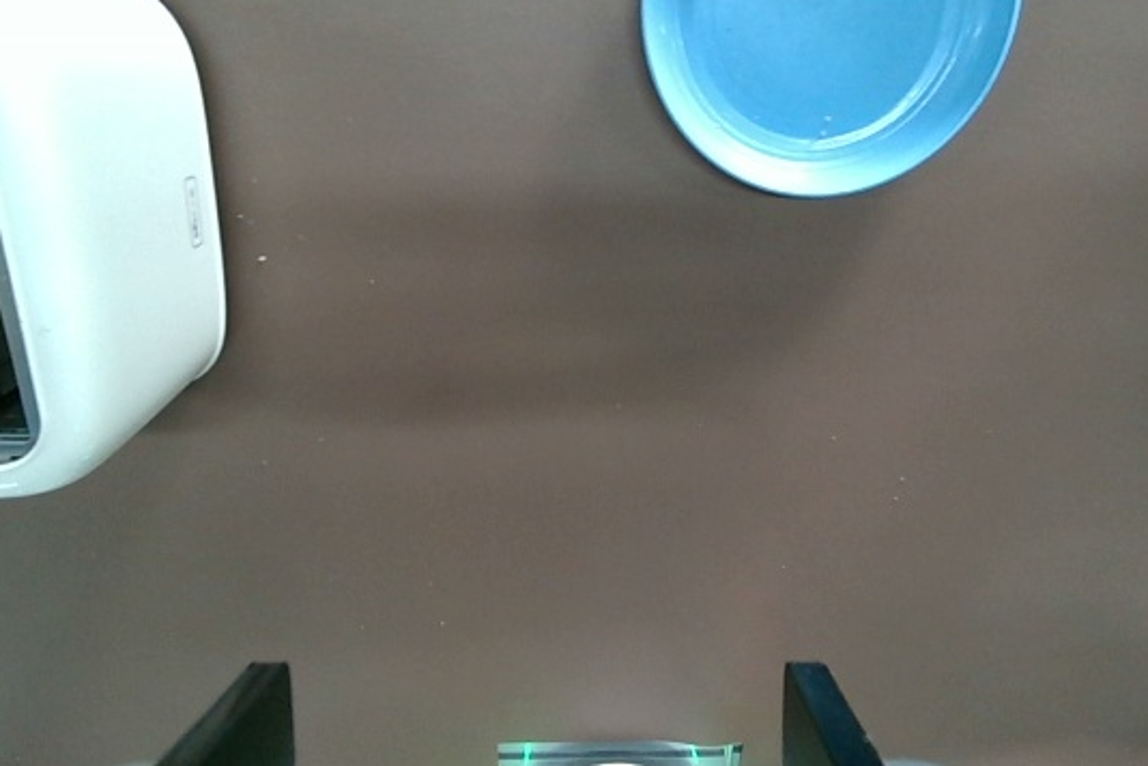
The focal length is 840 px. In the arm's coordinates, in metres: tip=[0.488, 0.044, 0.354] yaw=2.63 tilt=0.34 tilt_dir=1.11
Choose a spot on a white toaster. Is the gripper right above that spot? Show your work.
White toaster: at (59, 220)
Spot straight below the gripper: (563, 217)
Offset right in the picture ≈ -0.199 m
Offset up in the picture ≈ 0.044 m
Picture right, in the arm's axes = (cos(yaw), sin(yaw)) = (cos(2.63), sin(2.63)) = (-0.872, 0.490)
Picture up, in the arm's axes = (-sin(yaw), cos(yaw)) = (-0.490, -0.872)
Move = offset right × picture right + offset up × picture up = -0.199 × (-0.872, 0.490) + 0.044 × (-0.490, -0.872) = (0.152, -0.136) m
Target = tip + move = (0.488, 0.044) + (0.152, -0.136) = (0.640, -0.092) m
Length of the move = √(0.152² + (-0.136)²) = 0.204 m
Lined up (within 0.02 m)? 0.204 ≥ 0.02, so no
